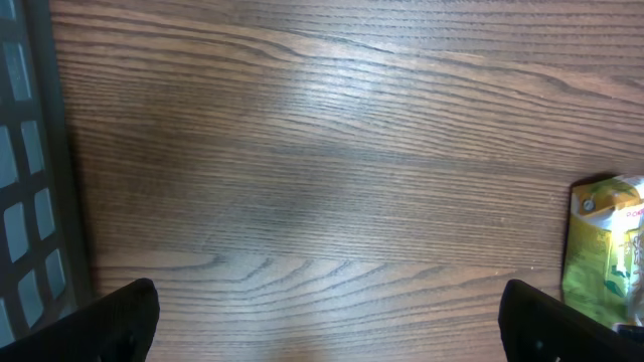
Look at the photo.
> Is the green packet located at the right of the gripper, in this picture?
yep
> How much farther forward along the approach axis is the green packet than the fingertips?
I'd say 130 mm.
